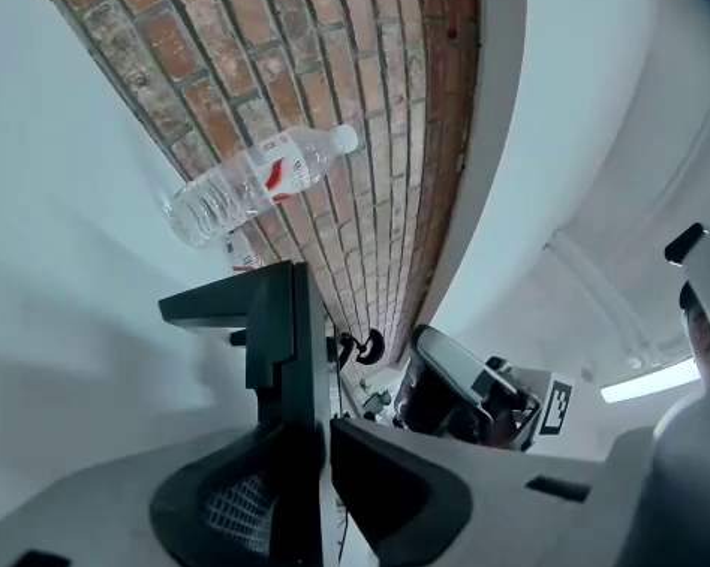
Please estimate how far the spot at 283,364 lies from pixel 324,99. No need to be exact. 46 cm
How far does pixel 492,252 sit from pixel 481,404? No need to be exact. 104 cm
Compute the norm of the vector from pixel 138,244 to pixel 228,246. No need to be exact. 26 cm
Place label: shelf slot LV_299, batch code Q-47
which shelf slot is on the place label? The shelf slot is LV_299.
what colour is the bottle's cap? The cap is white.
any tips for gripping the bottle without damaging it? Grip it gently around the body, since the thin plastic can crumple if squeezed hard.
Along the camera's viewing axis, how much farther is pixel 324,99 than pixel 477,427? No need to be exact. 18 cm
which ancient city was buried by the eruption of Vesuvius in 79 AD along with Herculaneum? Pompeii
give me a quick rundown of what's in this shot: A wrist or gripper camera view shows black gripper jaws near a clear plastic bottle lying on a white surface, with a brick wall, some equipment and a lit ceiling light in the background.
